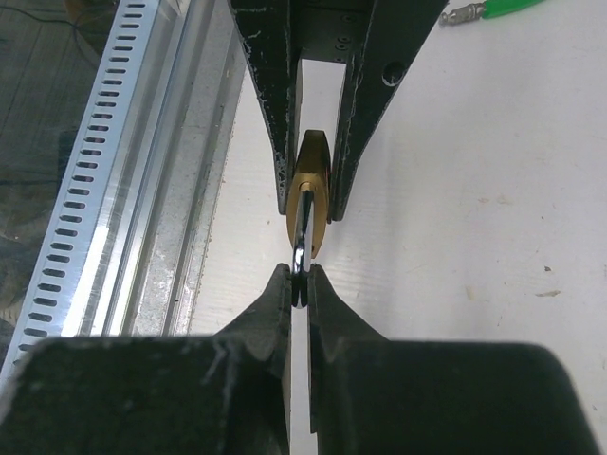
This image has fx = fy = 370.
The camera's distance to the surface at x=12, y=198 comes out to 11.3 in.
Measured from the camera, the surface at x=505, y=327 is 9.3 in away.
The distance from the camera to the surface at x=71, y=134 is 11.9 in.
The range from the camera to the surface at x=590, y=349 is 9.0 in.
